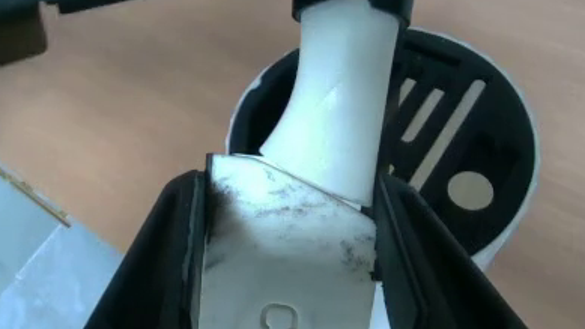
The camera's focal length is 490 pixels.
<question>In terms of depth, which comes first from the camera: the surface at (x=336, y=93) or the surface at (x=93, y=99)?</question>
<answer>The surface at (x=336, y=93), by the look of it.</answer>
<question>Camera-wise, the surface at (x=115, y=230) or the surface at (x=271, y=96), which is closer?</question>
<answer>Pretty sure it's the surface at (x=271, y=96).</answer>
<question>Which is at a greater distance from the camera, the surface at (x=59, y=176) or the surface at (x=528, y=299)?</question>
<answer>The more distant is the surface at (x=59, y=176).</answer>
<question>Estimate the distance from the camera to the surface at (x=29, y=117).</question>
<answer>The depth is 0.582m.</answer>
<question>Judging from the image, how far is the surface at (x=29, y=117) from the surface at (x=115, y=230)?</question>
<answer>It comes to 0.212m.</answer>
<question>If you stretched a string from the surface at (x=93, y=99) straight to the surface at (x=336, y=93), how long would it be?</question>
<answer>Straight line: 0.525m.</answer>
